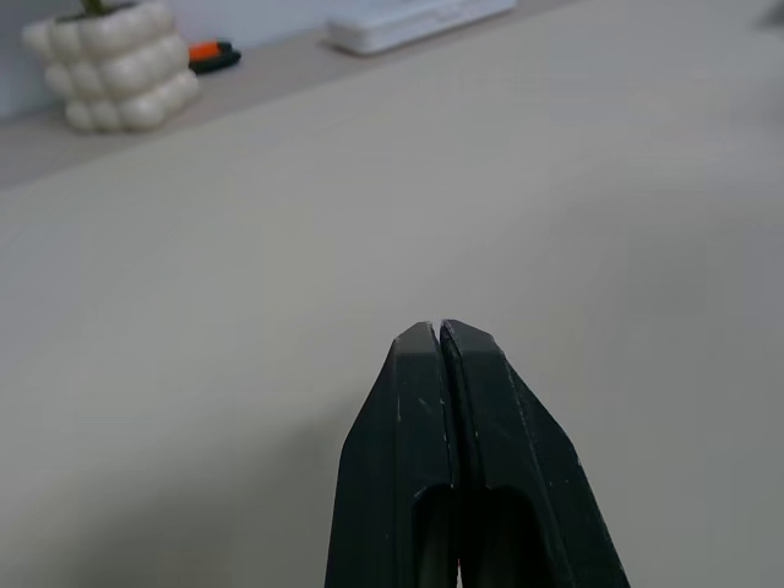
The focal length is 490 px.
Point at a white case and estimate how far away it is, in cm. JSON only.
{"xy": [417, 18], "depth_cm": 44.3}
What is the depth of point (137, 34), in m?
0.353
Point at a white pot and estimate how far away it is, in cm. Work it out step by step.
Location: (114, 81)
Edge pixels: (48, 83), (188, 57)
Size in pixels = √((188 − 48)² + (83 − 57)²) = 142 px
Actual size ≈ 10.5 cm
Distance = focal length × actual size / size in pixels = 490 × 10.5 / 142 = 36.2 cm
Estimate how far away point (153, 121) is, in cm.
37.2
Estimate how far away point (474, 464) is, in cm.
6.1
